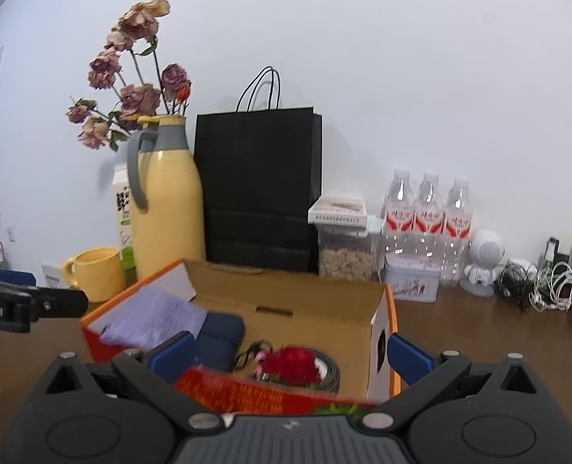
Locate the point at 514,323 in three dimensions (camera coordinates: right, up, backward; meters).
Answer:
(0.406, -0.150, -0.390)

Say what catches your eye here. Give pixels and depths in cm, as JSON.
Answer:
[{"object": "tin", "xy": [411, 281], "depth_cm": 48.1}]

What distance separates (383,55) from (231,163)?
15.51 inches

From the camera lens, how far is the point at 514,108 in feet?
1.511

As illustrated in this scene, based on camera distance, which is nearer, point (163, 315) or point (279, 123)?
point (163, 315)

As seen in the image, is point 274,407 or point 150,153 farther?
point 150,153

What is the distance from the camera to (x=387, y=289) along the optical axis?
0.365 m

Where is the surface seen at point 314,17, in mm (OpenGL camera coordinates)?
(59, 488, -536)

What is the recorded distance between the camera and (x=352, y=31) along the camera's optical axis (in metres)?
0.524

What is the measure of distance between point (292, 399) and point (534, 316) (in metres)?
0.526

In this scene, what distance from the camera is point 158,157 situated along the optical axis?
0.447 meters

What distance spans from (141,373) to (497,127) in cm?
69.9

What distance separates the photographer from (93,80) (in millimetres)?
490

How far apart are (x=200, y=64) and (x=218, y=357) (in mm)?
664

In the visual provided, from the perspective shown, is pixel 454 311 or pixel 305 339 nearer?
pixel 305 339

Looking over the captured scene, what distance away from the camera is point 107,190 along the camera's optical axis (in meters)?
0.791

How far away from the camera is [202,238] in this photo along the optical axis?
525 millimetres

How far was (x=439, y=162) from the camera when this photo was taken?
546 millimetres
